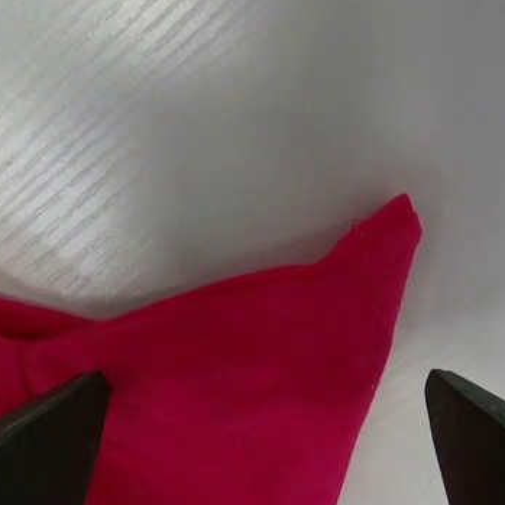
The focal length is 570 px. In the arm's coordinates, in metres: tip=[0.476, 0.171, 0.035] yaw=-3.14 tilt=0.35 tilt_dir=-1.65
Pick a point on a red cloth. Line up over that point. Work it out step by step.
Red cloth: at (243, 378)
Where the gripper would land: (263, 366)
Error right in the image ≈ -0.006 m
Error up in the image ≈ -0.004 m
Image right, in the arm's axes = (cos(yaw), sin(yaw)) = (cos(-3.14), sin(-3.14)) = (-1.000, -0.002)
Image up, in the arm's axes = (-sin(yaw), cos(yaw)) = (0.002, -1.000)
Move = error right × image right + error up × image up = -0.006 × (-1.000, -0.002) + (-0.004) × (0.002, -1.000) = (0.006, 0.004) m
Goal = tip + move = (0.476, 0.171) + (0.006, 0.004) = (0.482, 0.175) m
Distance to move = √(0.006² + 0.004²) = 0.007 m
Lined up before the move (within 0.02 m)? 0.007 < 0.02, so yes
